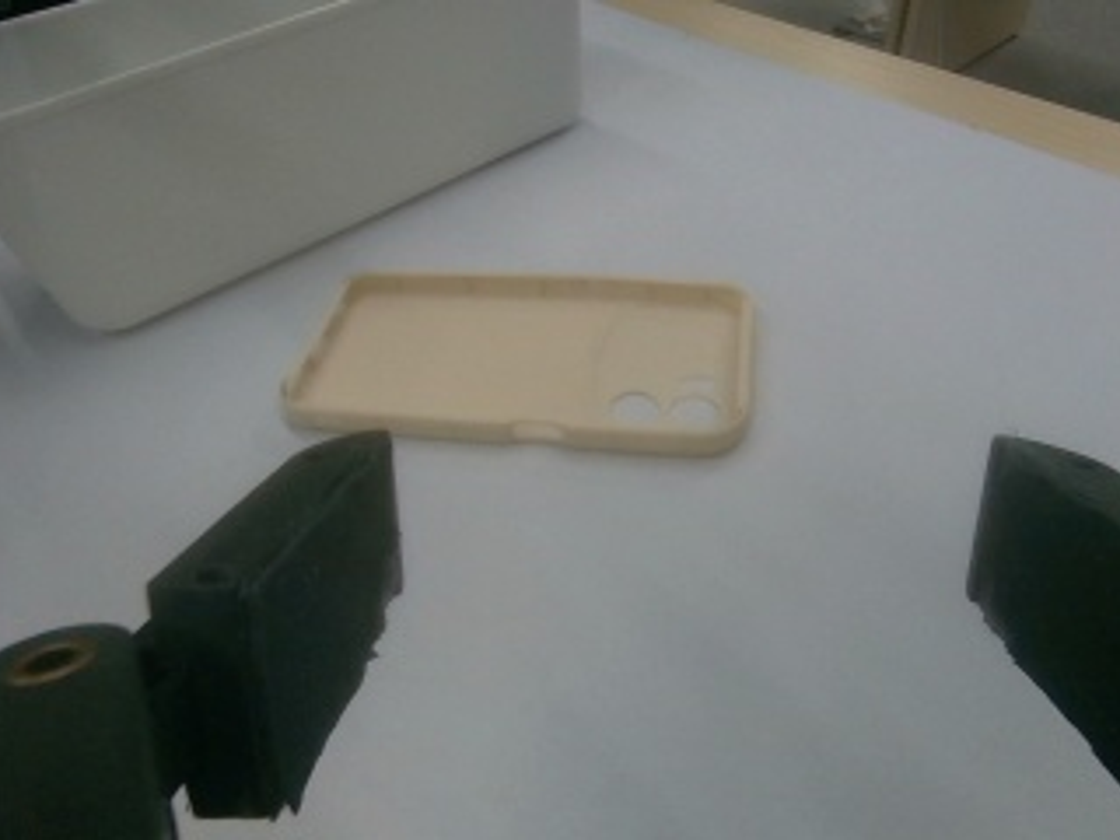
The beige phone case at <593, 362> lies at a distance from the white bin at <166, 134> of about 18.1 centimetres.
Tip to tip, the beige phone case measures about 17.0 centimetres.
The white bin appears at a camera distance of 28.3 centimetres.
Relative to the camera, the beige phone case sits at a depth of 28.6 centimetres.
